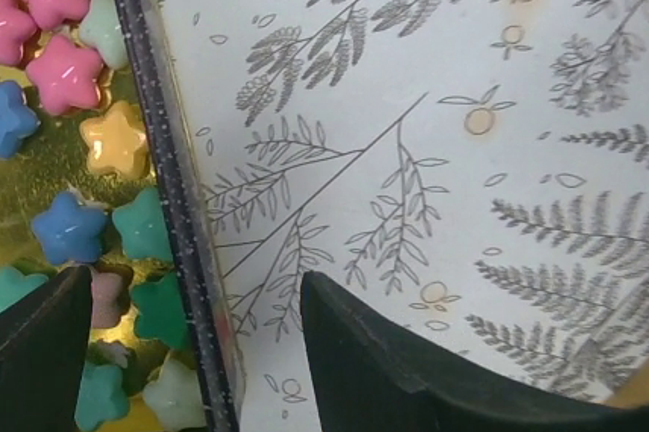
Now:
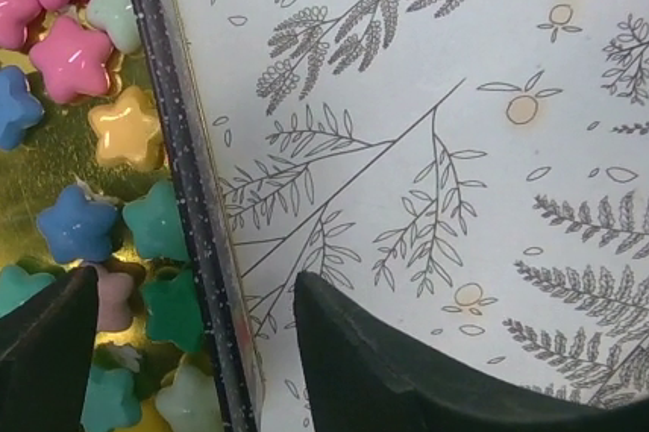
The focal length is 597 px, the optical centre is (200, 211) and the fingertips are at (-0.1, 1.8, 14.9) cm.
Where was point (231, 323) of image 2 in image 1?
[211, 316]
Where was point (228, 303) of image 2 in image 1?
[208, 297]
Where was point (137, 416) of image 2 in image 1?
[125, 408]
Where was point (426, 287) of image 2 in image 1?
[395, 285]
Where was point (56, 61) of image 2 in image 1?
[51, 76]
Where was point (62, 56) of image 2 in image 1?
[56, 72]
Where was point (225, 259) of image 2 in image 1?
[206, 259]
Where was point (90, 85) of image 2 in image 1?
[82, 99]
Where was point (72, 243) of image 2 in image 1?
[64, 245]
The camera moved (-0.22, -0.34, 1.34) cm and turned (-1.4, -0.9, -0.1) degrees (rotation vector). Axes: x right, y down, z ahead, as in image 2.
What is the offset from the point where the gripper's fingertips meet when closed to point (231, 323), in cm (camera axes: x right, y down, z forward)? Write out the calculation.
Match in image 1: (211, 316)
Lens distortion: small
Without the rotation = (211, 316) rotated by (1.4, 0.9, 0.1) degrees = (220, 301)
Shift in y = 301 - 323 = -22 px
Pixels from centre = 301 - 211 = 90 px
Depth = (focal length * move down - pixels from centre * move ahead) / shift = (597 * (-0.34) - 90 * 1.34) / (-22) = (-202.98 - 120.6) / (-22) = -323.58 / (-22) = 14.7 cm
Right of the camera = (x - centre x) * depth / focal length = (231 - 200) * 14.7 / 597 = 0.8 cm
Down from the camera = (y - centre y) * depth / focal length = (323 - 211) * 14.7 / 597 = 2.8 cm
Offset = (right, down, depth) - fingertips = (0.8, 2.8, 14.7) - (-0.1, 1.8, 14.9) = (0.9, 1.0, -0.2) cm
Would closing now pinch that exact spot? yes
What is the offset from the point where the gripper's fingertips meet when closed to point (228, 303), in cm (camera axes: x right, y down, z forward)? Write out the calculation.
Match in image 1: (208, 297)
Lens distortion: small
Without the rotation = (208, 297) rotated by (1.4, 0.9, 0.1) degrees = (217, 282)
Shift in y = 282 - 303 = -21 px
Pixels from centre = 282 - 211 = 71 px
Depth = (focal length * move down - pixels from centre * move ahead) / shift = (597 * (-0.34) - 71 * 1.34) / (-21) = (-202.98 - 95.14) / (-21) = -298.12 / (-21) = 14.2 cm
Right of the camera = (x - centre x) * depth / focal length = (228 - 200) * 14.2 / 597 = 0.7 cm
Down from the camera = (y - centre y) * depth / focal length = (303 - 211) * 14.2 / 597 = 2.2 cm
Offset = (right, down, depth) - fingertips = (0.7, 2.2, 14.2) - (-0.1, 1.8, 14.9) = (0.8, 0.4, -0.7) cm
Would closing now pinch that exact spot? yes
